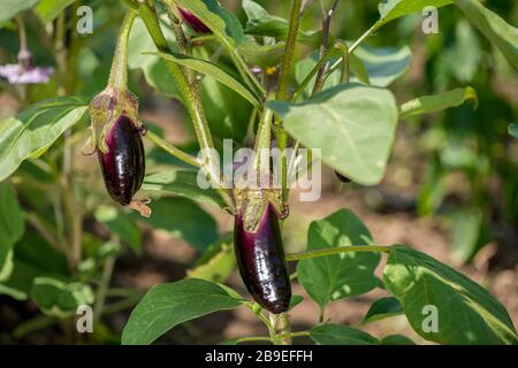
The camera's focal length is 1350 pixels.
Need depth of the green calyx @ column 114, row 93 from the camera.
Depth: 114.1 cm.
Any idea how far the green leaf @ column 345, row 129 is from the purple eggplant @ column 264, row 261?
Around 18.0 cm.
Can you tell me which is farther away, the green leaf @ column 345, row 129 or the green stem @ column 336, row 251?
The green stem is deeper.
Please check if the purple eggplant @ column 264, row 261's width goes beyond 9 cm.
no
